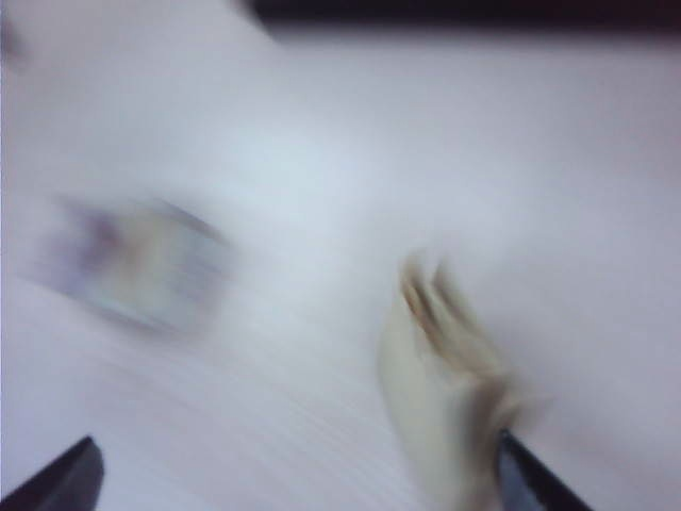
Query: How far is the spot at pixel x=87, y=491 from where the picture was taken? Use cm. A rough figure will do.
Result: Maybe 9 centimeters.
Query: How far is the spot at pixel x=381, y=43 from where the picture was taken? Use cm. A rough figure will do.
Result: Maybe 24 centimeters.
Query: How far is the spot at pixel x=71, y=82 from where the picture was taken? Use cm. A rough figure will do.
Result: Maybe 36 centimeters.
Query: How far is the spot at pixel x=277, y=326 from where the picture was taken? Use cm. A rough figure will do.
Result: Maybe 21 centimeters.
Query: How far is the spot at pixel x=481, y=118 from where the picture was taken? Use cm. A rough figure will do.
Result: Maybe 20 centimeters.
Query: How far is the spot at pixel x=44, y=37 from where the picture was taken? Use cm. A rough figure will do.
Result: Maybe 40 centimeters.
